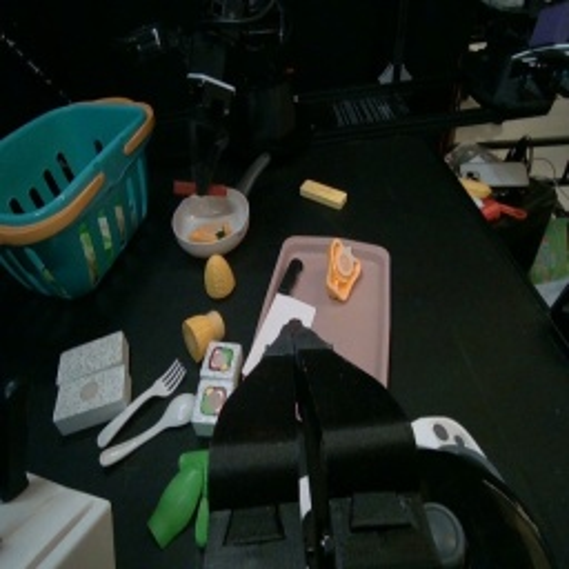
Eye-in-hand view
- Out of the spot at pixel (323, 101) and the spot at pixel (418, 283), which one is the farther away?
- the spot at pixel (323, 101)
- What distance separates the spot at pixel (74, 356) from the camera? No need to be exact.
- 408 mm
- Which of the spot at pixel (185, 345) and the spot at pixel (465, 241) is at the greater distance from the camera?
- the spot at pixel (465, 241)
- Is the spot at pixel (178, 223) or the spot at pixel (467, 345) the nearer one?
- the spot at pixel (467, 345)
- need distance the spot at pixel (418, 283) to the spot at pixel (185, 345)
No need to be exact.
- 311 mm
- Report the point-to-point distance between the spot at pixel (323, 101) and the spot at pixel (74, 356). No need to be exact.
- 624 mm
